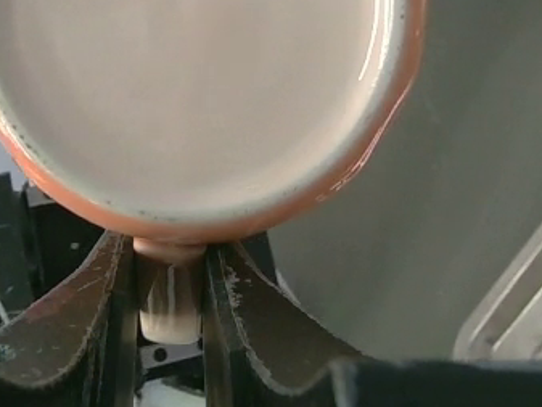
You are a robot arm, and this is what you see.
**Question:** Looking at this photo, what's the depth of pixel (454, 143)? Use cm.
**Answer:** 50.5

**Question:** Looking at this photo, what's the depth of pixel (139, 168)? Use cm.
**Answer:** 10.1

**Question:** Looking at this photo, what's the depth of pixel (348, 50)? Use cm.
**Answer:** 10.1

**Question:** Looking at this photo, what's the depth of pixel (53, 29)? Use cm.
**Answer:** 9.5

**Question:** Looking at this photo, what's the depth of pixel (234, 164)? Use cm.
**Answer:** 10.4

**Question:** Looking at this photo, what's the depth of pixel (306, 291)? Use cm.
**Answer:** 62.3

